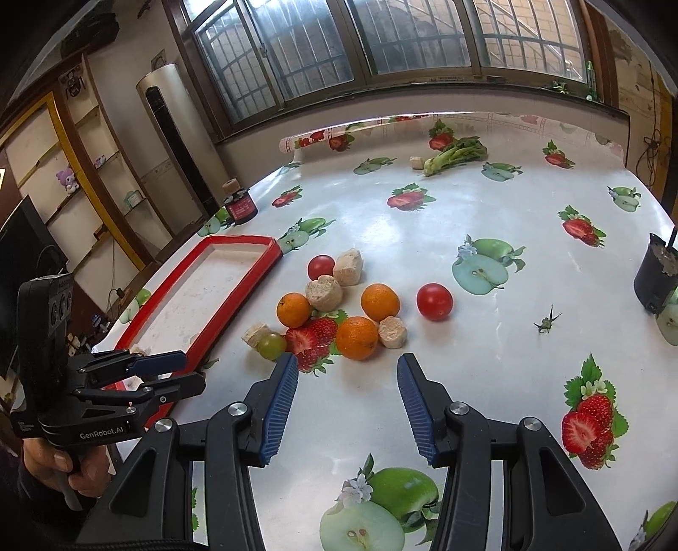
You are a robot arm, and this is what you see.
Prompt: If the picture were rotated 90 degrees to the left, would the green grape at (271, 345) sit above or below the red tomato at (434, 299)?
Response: below

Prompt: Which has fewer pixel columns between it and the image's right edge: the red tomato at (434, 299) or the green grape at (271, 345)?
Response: the red tomato

